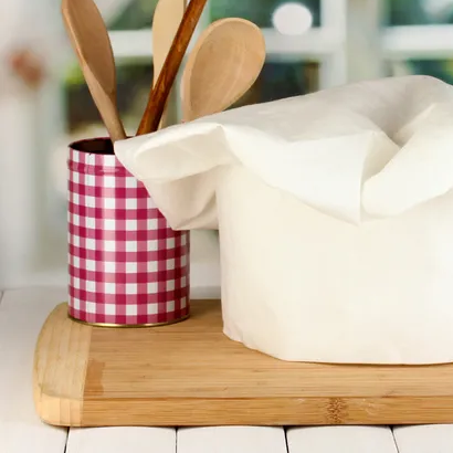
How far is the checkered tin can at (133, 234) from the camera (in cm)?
145.8
